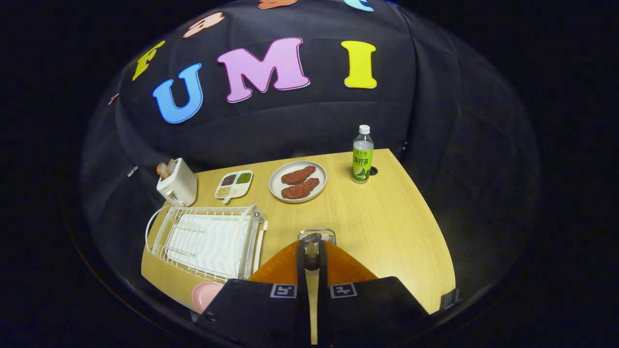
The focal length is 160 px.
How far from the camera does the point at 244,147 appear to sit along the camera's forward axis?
2.240 feet

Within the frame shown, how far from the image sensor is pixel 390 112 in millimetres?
641

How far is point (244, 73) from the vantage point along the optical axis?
1.436ft

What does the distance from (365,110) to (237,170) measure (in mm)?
661

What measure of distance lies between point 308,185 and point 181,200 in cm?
51.5

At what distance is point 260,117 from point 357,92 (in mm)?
431

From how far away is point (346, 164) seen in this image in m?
0.598

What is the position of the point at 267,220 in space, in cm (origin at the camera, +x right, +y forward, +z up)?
(-13.3, 43.0, -13.3)

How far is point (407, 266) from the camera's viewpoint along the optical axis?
0.873 feet

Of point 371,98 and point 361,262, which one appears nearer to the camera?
point 361,262

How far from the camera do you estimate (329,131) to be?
68.1 centimetres

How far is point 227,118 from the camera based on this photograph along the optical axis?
0.567m

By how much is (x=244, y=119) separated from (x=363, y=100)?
1.723 feet

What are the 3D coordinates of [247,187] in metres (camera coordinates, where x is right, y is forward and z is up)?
(-0.241, 0.543, -0.031)

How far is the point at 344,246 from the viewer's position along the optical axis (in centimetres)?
34.4

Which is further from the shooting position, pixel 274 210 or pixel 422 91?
pixel 422 91

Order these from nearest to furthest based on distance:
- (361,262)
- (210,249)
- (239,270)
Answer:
(239,270), (361,262), (210,249)
